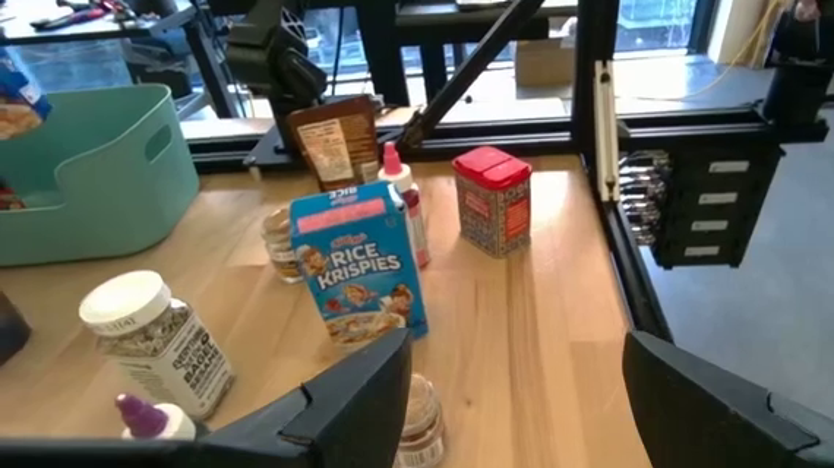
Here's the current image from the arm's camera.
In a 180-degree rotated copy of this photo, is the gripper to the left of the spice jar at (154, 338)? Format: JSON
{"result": "yes"}
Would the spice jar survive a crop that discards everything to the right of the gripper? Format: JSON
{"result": "yes"}
